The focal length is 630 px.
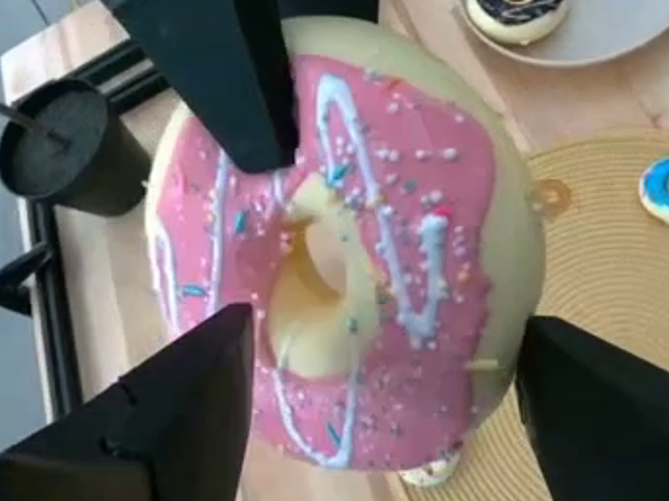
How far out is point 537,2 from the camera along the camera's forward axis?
508 mm

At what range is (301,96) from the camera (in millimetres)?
101

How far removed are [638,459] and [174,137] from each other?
87 millimetres

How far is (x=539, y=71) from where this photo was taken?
1.725 feet

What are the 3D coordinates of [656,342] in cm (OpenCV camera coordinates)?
(22.0, 6.2, 43.2)

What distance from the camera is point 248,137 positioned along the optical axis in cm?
10.3

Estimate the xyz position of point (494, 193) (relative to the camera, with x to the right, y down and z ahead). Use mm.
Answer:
(25, -9, 97)

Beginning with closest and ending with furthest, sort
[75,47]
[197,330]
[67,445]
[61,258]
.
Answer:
[67,445] → [197,330] → [61,258] → [75,47]

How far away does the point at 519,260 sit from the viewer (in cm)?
10.0

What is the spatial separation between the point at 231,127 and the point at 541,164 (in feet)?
1.434

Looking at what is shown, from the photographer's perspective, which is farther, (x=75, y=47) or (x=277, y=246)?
(x=75, y=47)

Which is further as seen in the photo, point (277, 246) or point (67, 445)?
point (277, 246)

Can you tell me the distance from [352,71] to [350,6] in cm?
2.8

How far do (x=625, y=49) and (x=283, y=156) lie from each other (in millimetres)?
463

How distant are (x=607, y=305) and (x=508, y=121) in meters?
0.170

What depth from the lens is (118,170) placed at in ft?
1.901

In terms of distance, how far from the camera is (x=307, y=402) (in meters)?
0.108

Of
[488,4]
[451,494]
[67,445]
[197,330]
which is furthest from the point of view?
[488,4]

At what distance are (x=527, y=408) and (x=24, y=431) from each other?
178.9cm

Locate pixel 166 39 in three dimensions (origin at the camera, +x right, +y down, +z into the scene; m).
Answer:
(-0.027, -0.034, 0.100)

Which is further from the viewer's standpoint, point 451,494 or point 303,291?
point 451,494

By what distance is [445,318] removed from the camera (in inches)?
3.93

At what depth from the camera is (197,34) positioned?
0.097 meters
